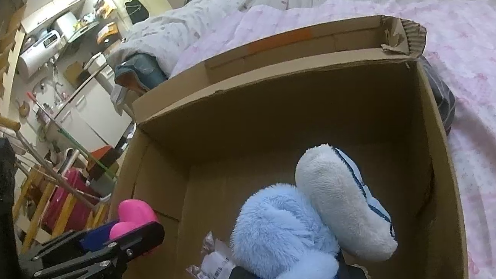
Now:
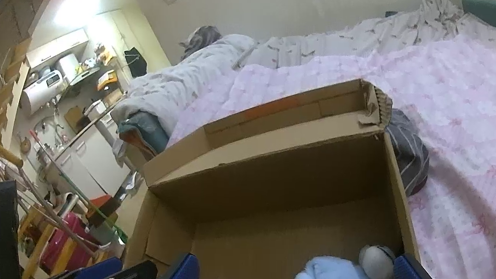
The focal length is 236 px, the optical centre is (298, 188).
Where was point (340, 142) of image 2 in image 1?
[364, 67]
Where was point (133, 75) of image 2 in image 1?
[133, 24]
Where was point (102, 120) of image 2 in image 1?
[103, 73]
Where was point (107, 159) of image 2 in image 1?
[107, 109]
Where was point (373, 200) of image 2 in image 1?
[393, 143]
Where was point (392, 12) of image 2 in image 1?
out of view
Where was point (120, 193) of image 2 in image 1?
[121, 143]
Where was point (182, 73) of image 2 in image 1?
[184, 15]
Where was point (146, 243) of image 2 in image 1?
[133, 188]
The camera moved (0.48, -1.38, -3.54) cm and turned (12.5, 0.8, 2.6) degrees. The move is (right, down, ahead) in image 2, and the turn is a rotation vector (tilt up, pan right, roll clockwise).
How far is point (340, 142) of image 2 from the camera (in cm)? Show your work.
Same point in image 1: (364, 67)
Lens distortion: too large to triangulate
Depth by eye ≈ 19.2 cm
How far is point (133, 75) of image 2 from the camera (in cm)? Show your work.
Same point in image 1: (133, 24)
Lens distortion: too large to triangulate
Depth by eye ≈ 228.5 cm
